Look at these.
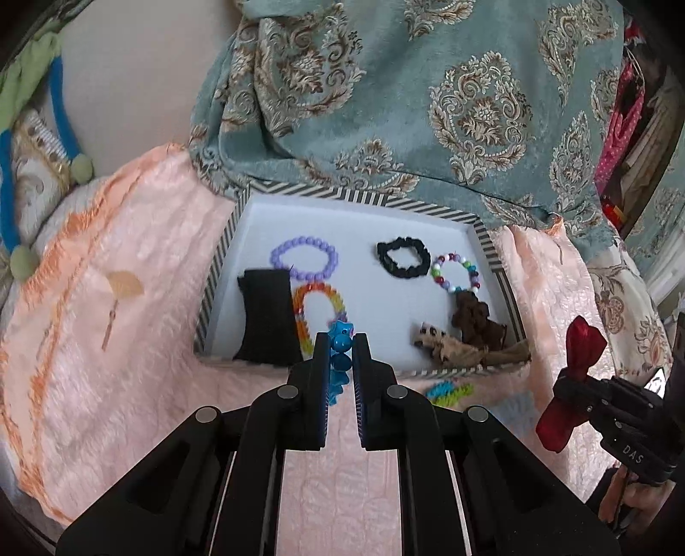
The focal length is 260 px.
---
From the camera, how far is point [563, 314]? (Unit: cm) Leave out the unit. 31.5
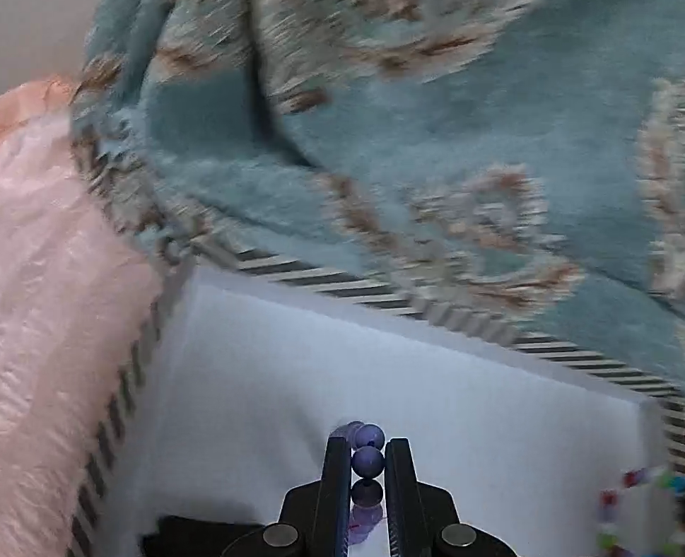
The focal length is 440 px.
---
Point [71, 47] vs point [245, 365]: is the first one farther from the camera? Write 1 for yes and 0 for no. 1
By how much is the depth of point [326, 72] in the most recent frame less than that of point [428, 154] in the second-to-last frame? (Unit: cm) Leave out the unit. 11.8
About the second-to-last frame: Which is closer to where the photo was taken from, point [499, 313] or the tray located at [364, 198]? point [499, 313]
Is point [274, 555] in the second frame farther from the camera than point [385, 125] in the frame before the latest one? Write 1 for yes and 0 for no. 0
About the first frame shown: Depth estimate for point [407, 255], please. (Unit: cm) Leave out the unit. 32.4
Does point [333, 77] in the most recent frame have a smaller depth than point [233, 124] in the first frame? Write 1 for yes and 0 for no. 1
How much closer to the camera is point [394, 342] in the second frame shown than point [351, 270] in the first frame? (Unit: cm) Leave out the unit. 5.9
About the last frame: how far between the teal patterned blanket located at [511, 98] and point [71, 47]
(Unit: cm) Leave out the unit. 36.3
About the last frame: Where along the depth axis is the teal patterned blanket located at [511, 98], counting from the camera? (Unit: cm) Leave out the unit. 24.8
